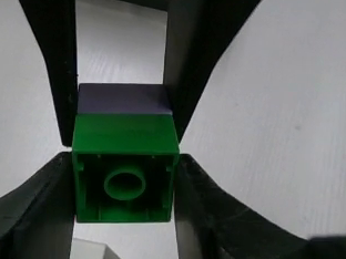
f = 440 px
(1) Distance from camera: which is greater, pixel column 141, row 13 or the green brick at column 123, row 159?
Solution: pixel column 141, row 13
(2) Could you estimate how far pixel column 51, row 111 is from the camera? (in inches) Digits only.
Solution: 16.4
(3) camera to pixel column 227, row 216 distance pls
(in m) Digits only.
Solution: 0.091
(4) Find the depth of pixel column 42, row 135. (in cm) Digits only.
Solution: 40.7
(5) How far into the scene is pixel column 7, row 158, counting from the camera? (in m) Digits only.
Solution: 0.399
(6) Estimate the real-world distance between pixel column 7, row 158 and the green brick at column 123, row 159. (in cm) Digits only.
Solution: 30.0
